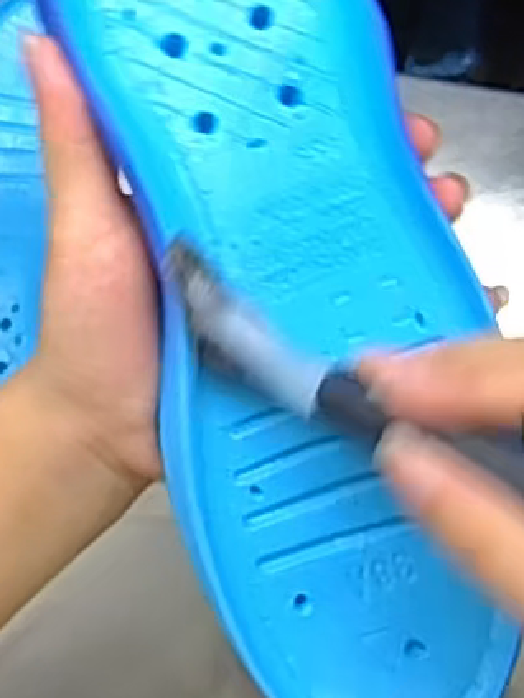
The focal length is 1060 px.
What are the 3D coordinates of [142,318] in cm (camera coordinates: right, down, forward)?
(-3.2, -0.8, 28.2)

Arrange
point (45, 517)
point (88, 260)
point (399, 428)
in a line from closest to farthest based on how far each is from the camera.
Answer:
1. point (399, 428)
2. point (88, 260)
3. point (45, 517)

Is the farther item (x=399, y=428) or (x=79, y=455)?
(x=79, y=455)

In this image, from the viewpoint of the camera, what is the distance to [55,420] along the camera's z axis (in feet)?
0.97

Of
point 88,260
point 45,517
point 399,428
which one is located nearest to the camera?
point 399,428

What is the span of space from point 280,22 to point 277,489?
12.7 cm

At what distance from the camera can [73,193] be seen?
0.883ft

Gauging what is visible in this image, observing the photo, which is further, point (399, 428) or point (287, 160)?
point (287, 160)

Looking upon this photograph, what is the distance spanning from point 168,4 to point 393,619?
0.18 m

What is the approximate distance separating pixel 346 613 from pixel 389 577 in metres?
0.01

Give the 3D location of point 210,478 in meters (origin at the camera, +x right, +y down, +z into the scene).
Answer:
(-0.014, 0.035, 0.287)

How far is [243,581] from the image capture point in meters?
0.29

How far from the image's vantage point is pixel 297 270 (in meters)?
0.29

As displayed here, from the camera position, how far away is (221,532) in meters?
0.29

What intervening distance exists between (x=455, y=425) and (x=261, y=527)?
0.08m

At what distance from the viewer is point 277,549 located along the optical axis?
29.2 centimetres

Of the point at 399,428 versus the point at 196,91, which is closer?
the point at 399,428

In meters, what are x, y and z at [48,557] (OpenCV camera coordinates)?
(-0.063, 0.061, 0.318)

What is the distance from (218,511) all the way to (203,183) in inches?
3.47

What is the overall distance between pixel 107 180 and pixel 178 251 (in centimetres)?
2.6

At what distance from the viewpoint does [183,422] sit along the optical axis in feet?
0.91

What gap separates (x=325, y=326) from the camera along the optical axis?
29.1cm

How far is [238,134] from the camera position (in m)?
0.28
